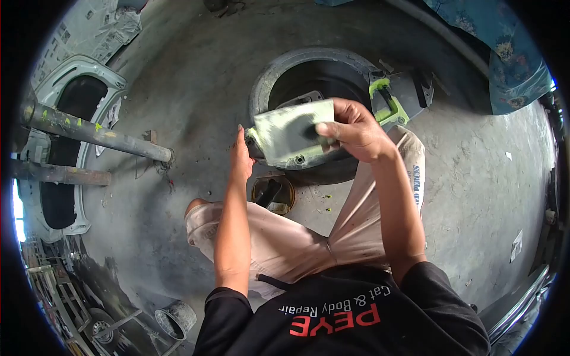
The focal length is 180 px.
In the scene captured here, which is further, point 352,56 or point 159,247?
point 159,247

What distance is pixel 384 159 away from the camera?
0.910 ft

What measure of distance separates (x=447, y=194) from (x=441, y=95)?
585mm

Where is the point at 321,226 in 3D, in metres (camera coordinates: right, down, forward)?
(0.131, 0.185, 0.743)

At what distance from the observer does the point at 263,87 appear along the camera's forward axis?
1.962 feet

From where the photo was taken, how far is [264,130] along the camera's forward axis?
229 mm

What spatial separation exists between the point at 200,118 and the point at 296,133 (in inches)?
31.56

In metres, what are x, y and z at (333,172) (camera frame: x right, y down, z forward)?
(0.135, -0.028, 0.560)

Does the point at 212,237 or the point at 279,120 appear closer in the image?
the point at 279,120

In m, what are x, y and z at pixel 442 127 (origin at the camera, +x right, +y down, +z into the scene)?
(0.834, -0.298, 0.709)

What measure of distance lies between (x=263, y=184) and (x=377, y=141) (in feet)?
1.353

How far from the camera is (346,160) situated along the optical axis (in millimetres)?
539

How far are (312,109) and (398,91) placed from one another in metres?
0.527

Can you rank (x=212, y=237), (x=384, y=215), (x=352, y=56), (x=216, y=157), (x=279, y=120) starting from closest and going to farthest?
1. (x=279, y=120)
2. (x=384, y=215)
3. (x=212, y=237)
4. (x=352, y=56)
5. (x=216, y=157)

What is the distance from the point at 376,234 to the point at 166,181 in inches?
39.39

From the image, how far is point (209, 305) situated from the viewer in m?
0.259

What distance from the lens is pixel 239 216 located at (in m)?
0.419

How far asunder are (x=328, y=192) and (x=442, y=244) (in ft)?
2.312

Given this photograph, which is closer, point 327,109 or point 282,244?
point 327,109

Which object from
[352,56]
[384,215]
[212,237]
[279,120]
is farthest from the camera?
[352,56]

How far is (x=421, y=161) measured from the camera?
0.407 meters

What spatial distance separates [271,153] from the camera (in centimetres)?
24.8

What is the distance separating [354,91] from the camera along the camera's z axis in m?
0.735
